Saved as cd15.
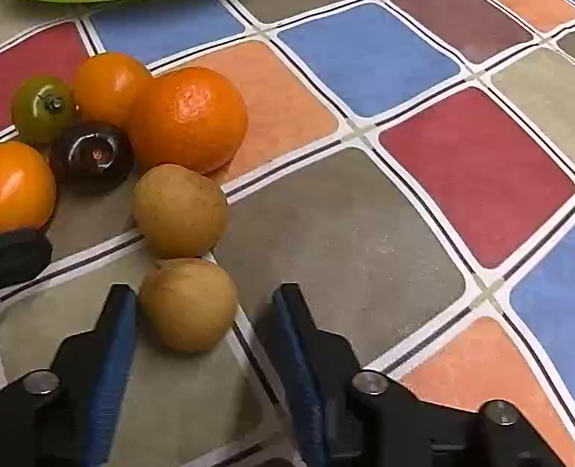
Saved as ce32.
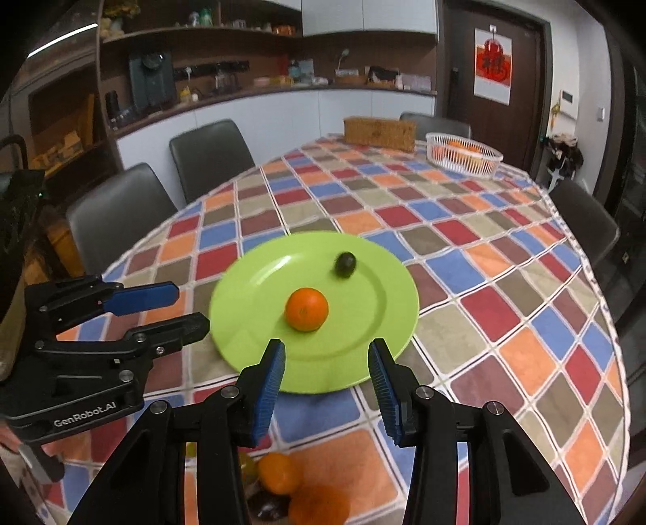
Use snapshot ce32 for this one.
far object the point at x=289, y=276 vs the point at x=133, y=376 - the point at x=289, y=276
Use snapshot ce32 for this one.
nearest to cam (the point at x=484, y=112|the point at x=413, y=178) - the point at x=413, y=178
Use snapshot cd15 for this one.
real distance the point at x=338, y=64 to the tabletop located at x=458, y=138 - 6.2 centimetres
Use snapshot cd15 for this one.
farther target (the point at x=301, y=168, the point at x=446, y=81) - the point at x=446, y=81
